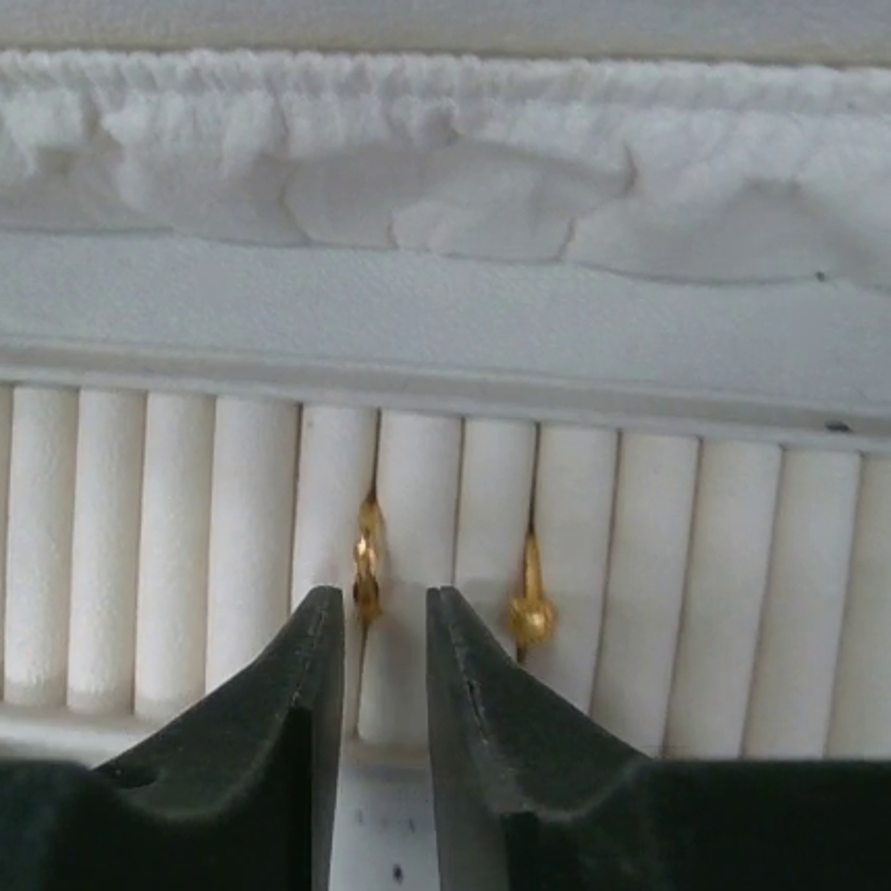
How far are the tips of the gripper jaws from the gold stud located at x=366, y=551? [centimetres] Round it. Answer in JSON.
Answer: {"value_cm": 1}
